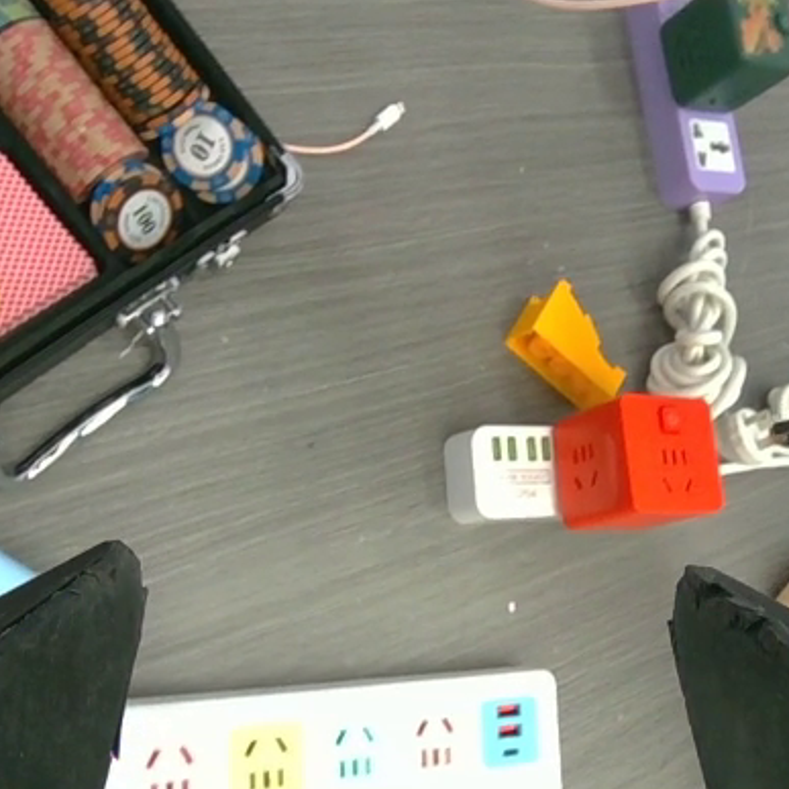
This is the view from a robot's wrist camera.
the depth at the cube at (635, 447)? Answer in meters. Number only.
0.424

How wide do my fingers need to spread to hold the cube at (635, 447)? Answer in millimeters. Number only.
82

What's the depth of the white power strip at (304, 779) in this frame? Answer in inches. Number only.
15.5

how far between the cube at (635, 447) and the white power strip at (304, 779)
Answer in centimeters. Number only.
21.7

